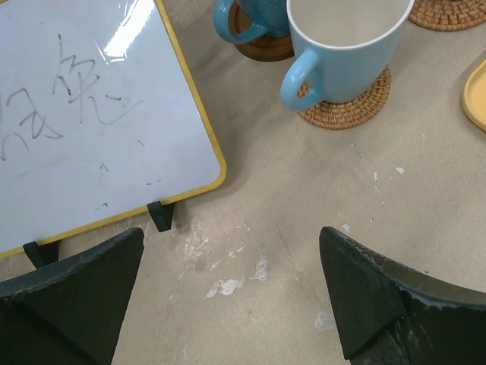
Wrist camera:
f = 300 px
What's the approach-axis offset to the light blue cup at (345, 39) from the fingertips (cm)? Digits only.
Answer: 20.5
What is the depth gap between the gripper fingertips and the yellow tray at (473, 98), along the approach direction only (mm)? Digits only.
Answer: 152
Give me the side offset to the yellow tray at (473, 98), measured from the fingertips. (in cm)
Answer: 21.3 to the right
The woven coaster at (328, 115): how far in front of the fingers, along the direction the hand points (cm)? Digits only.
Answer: 16.5
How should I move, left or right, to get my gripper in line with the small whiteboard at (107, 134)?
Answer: left
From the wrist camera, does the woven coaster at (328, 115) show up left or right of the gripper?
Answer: right
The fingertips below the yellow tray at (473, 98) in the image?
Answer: yes
